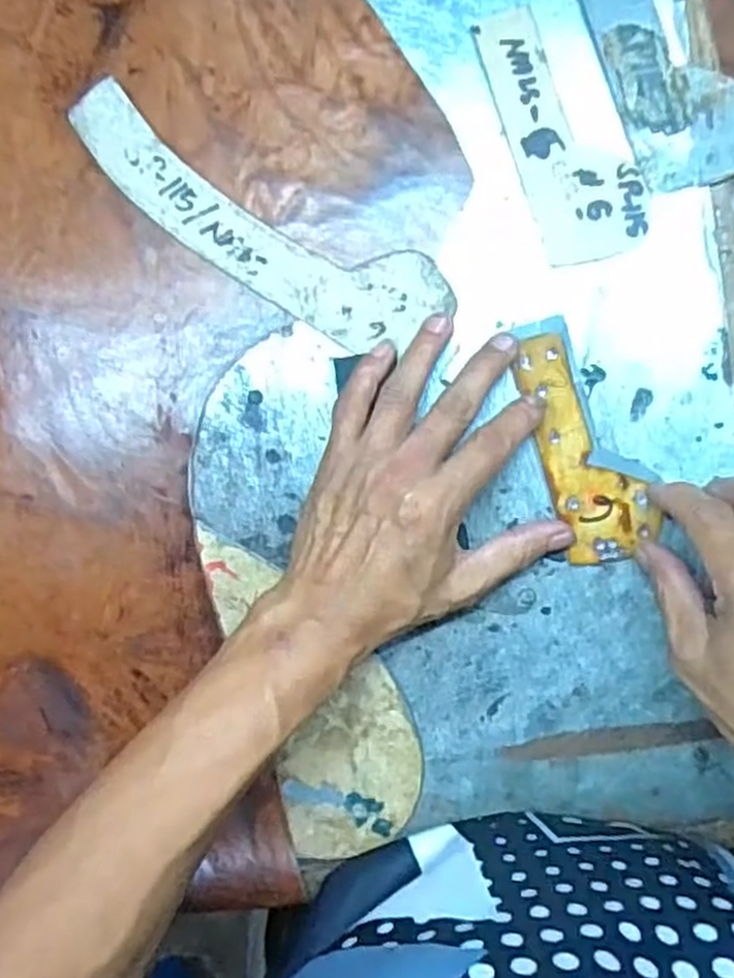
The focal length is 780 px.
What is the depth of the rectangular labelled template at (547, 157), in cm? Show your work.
Opposite edges: (518, 7), (606, 259)
True size ≈ 12.9 cm
Size in pixels = √((606 − 518)² + (259 − 7)²) = 267 px
Distance = focal length × true size / size in pixels = 780 × 12.9 / 267 = 37.7 cm
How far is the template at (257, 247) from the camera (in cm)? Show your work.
Opposite edges: (78, 103), (452, 314)
True size ≈ 21.4 cm
Size in pixels = √((452 − 78)² + (314 − 103)²) = 429 px
Distance = focal length × true size / size in pixels = 780 × 21.4 / 429 = 38.9 cm
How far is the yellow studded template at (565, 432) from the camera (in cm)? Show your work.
Opposite edges: (551, 321), (620, 560)
True size ≈ 12.5 cm
Size in pixels = √((620 − 551)² + (560 − 321)²) = 249 px
Distance = focal length × true size / size in pixels = 780 × 12.5 / 249 = 39.2 cm
